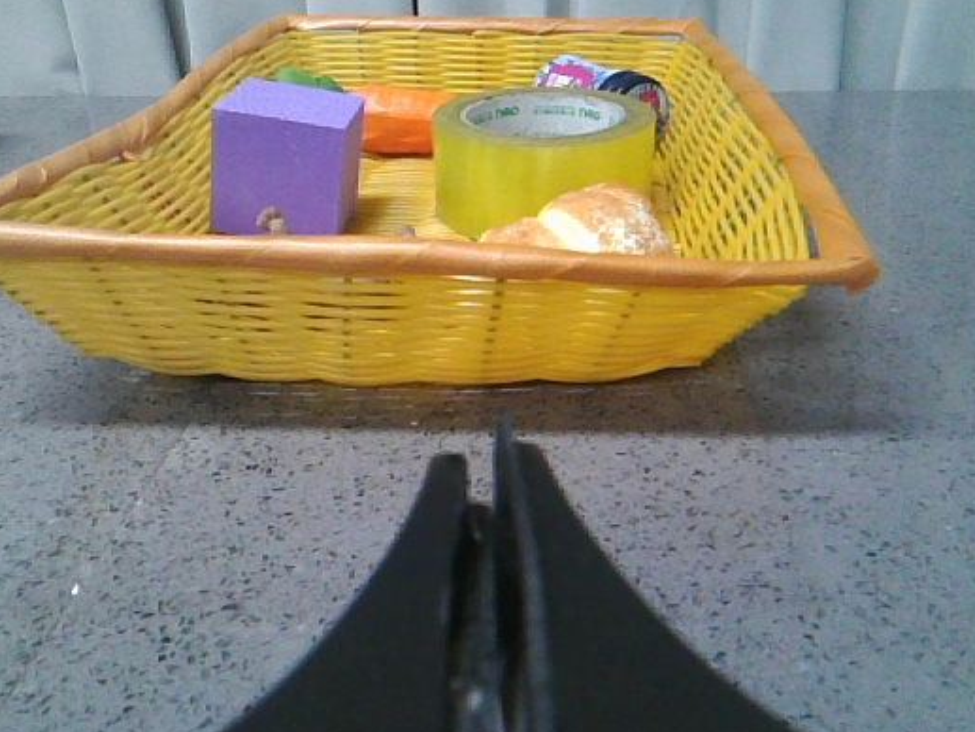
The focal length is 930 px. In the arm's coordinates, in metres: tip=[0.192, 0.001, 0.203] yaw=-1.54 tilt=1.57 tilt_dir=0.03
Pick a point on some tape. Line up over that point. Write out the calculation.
Tape: pixel (545, 153)
Going straight down, the gripper lands: below the image
Offset right in the image ≈ 0.026 m
Offset up in the image ≈ 0.304 m
Image right, in the arm's axes = (cos(yaw), sin(yaw)) = (cos(-1.54), sin(-1.54)) = (0.031, -1.000)
Image up, in the arm's axes = (-sin(yaw), cos(yaw)) = (1.000, 0.031)
Move = offset right · image right + offset up · image up = 0.026 · (0.031, -1.000) + 0.304 · (1.000, 0.031) = (0.305, -0.017) m
New position = tip + move = (0.192, 0.001) + (0.305, -0.017) = (0.497, -0.016) m
Distance to move = √(0.305² + (-0.017)²) = 0.305 m
Lined up before the move (within 0.02 m)? 0.305 ≥ 0.02, so no
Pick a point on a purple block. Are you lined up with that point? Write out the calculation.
Purple block: pixel (287, 153)
Going straight down, the gripper lands: below the image
Offset right in the image ≈ -0.088 m
Offset up in the image ≈ 0.306 m
Image right, in the arm's axes = (cos(yaw), sin(yaw)) = (cos(-1.54), sin(-1.54)) = (0.031, -1.000)
Image up, in the arm's axes = (-sin(yaw), cos(yaw)) = (1.000, 0.031)
Move = offset right · image right + offset up · image up = -0.088 · (0.031, -1.000) + 0.306 · (1.000, 0.031) = (0.303, 0.097) m
New position = tip + move = (0.192, 0.001) + (0.303, 0.097) = (0.495, 0.098) m
Distance to move = √(0.303² + 0.097²) = 0.318 m
Lined up (within 0.02 m)? 0.318 ≥ 0.02, so no
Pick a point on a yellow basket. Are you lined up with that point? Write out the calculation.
Yellow basket: pixel (383, 314)
Going straight down, the gripper lands: below the image
Offset right in the image ≈ -0.032 m
Offset up in the image ≈ 0.159 m
Image right, in the arm's axes = (cos(yaw), sin(yaw)) = (cos(-1.54), sin(-1.54)) = (0.031, -1.000)
Image up, in the arm's axes = (-sin(yaw), cos(yaw)) = (1.000, 0.031)
Move = offset right · image right + offset up · image up = -0.032 · (0.031, -1.000) + 0.159 · (1.000, 0.031) = (0.158, 0.037) m
New position = tip + move = (0.192, 0.001) + (0.158, 0.037) = (0.350, 0.038) m
Distance to move = √(0.158² + 0.037²) = 0.162 m
Lined up (within 0.02 m)? 0.162 ≥ 0.02, so no
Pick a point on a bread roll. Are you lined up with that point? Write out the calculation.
Bread roll: pixel (591, 223)
Going straight down, the gripper lands: below the image
Offset right in the image ≈ 0.035 m
Offset up in the image ≈ 0.204 m
Image right, in the arm's axes = (cos(yaw), sin(yaw)) = (cos(-1.54), sin(-1.54)) = (0.031, -1.000)
Image up, in the arm's axes = (-sin(yaw), cos(yaw)) = (1.000, 0.031)
Move = offset right · image right + offset up · image up = 0.035 · (0.031, -1.000) + 0.204 · (1.000, 0.031) = (0.205, -0.029) m
New position = tip + move = (0.192, 0.001) + (0.205, -0.029) = (0.397, -0.028) m
Distance to move = √(0.205² + (-0.029)²) = 0.207 m
Lined up (within 0.02 m)? 0.207 ≥ 0.02, so no
